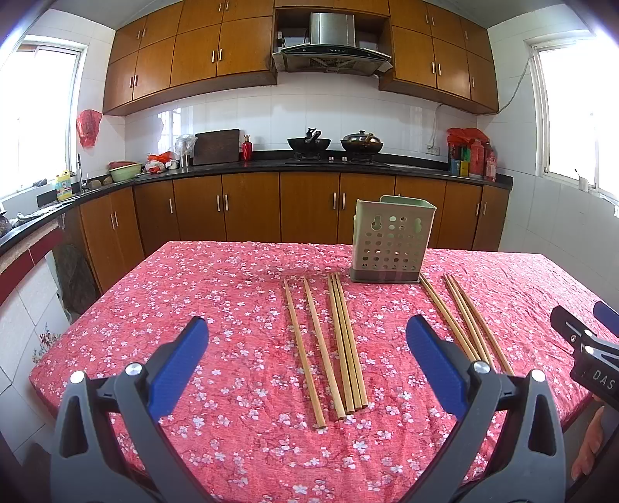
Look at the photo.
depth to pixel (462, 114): 168.9 centimetres
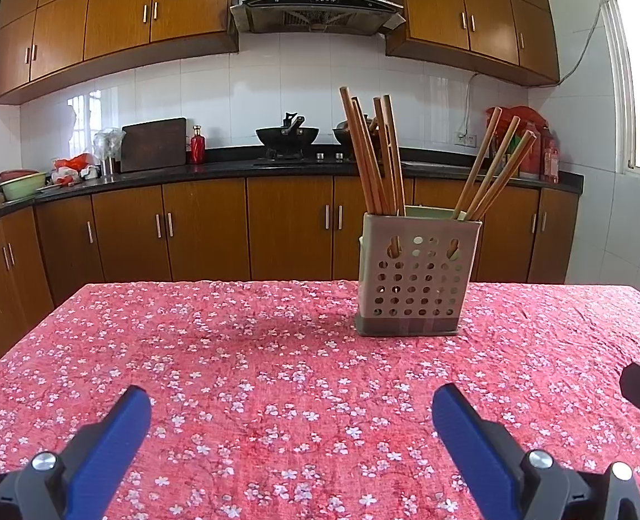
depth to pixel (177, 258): 146.2 centimetres
